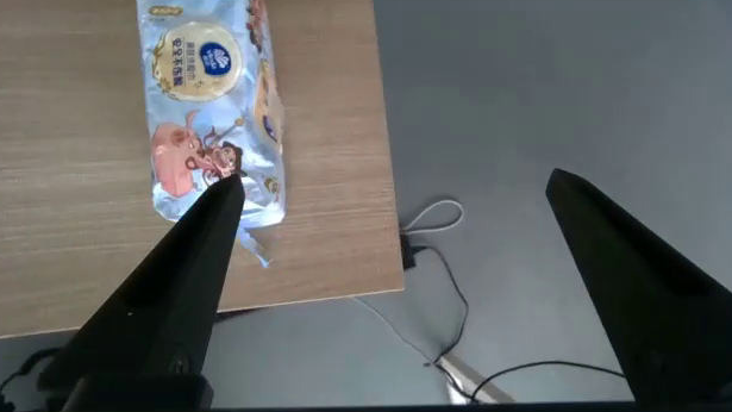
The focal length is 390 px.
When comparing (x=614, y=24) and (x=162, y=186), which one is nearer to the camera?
(x=162, y=186)

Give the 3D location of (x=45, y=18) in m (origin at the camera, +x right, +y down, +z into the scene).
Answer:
(-0.282, -0.165, 0.337)

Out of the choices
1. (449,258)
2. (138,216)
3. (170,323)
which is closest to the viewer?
(170,323)

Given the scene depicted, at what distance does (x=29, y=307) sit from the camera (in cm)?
31.7

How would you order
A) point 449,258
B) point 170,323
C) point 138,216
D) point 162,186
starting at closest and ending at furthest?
point 170,323, point 162,186, point 138,216, point 449,258

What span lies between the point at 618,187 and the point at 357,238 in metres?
1.15

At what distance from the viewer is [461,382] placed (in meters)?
1.10

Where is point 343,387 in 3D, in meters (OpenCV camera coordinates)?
(-0.062, 0.498, 1.067)

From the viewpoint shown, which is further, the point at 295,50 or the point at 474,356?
the point at 474,356

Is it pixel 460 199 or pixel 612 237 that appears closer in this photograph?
pixel 612 237

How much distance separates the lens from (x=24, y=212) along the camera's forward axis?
0.32m

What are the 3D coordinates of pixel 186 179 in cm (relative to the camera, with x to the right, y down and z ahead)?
(-11.1, -1.7, 24.0)

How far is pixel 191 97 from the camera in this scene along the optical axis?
0.24 meters

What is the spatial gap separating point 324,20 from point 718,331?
1.259 ft

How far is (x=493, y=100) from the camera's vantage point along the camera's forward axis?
115.8cm

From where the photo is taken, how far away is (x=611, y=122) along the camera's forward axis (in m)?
1.21

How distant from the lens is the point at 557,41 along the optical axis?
3.912ft

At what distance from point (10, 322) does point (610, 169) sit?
4.531 ft

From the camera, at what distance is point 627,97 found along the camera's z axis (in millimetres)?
1217

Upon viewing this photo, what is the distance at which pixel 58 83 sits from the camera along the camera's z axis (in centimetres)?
33.6

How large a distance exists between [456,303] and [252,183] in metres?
0.97

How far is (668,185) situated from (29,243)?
1527 millimetres

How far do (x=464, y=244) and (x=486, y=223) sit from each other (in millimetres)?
90
